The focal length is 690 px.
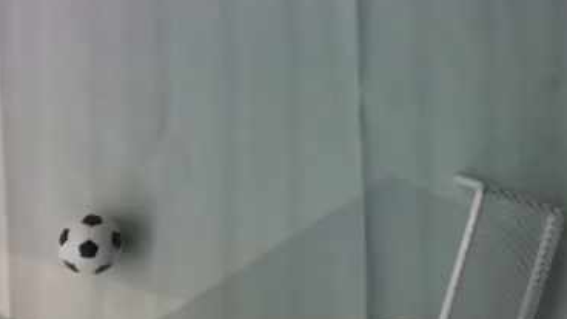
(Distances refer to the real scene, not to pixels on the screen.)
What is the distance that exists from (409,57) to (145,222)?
19.0 centimetres

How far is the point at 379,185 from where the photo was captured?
1.394 ft

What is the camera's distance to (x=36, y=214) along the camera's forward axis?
42.5 cm

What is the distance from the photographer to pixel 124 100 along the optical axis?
424 millimetres

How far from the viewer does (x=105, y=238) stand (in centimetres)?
39.7

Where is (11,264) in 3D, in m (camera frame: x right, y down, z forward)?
(-0.164, 0.063, 0.426)

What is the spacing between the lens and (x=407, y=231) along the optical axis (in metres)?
0.426

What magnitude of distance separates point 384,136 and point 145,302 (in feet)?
0.581

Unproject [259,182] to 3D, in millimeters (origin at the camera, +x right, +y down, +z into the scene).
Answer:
(-15, 14, 425)

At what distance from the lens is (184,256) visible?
426mm

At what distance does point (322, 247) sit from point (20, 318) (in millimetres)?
187

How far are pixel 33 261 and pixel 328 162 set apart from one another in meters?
0.188

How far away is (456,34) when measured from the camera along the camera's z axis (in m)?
0.423

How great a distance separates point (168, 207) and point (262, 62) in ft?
0.345

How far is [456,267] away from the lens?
0.426 m

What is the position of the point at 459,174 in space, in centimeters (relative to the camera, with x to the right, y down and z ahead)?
(10.8, 0.9, 42.5)

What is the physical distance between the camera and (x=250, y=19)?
423 millimetres

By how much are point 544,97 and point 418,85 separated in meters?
0.078
